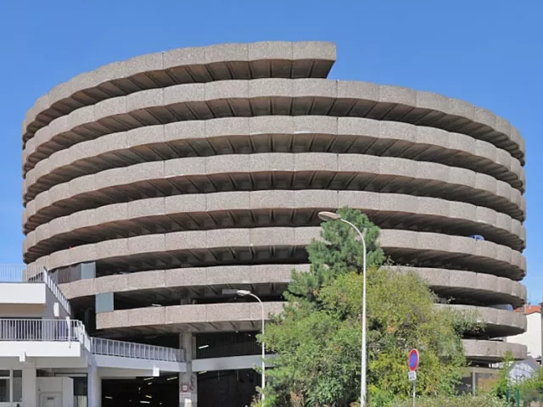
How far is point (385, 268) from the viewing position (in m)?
42.3

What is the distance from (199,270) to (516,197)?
1018 inches

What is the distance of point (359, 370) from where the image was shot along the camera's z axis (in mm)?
34438

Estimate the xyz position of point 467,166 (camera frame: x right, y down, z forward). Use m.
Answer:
(14.32, -2.70, 63.72)

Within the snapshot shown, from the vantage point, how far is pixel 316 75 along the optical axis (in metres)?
60.6

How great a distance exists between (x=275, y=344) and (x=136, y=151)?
24.9 meters

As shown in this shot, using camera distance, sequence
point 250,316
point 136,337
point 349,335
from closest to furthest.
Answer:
point 349,335 < point 250,316 < point 136,337

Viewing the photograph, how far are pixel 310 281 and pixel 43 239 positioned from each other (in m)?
31.3

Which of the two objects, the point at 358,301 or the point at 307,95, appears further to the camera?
the point at 307,95

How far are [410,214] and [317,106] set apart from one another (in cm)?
962

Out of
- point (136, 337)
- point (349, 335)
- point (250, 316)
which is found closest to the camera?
point (349, 335)

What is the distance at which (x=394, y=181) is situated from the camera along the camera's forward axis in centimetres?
5928

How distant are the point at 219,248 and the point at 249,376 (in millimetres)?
15906

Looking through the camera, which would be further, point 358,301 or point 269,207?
point 269,207

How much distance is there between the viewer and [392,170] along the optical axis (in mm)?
57500

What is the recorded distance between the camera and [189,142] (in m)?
57.9

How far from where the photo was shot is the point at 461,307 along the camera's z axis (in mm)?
58625

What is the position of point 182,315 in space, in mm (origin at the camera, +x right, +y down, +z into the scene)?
(-5773, 7264, 56656)

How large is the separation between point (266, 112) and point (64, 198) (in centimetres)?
1585

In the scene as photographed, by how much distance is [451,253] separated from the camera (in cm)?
5962

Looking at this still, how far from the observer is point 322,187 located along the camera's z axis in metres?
60.1

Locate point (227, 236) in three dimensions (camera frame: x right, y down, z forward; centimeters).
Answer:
(-283, 212, 5638)
